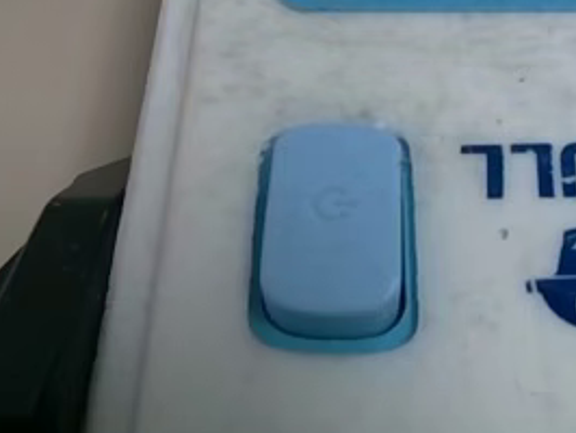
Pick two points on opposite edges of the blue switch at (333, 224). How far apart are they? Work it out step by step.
Physical size ≈ 1.8 cm
Edge pixels: (333, 124), (333, 351)
Size in the image = 351 − 124 = 227 px
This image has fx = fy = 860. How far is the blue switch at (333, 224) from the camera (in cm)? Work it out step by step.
Depth = focal length × physical size ÷ size in the image = 860 × 1.8 ÷ 227 = 6.8 cm
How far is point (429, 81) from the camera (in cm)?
7.6
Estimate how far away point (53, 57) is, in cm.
12.0
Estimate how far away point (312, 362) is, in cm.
6.2
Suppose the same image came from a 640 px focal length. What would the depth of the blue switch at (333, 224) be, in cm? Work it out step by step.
Depth = focal length × physical size ÷ size in the image = 640 × 1.8 ÷ 227 = 5.1 cm
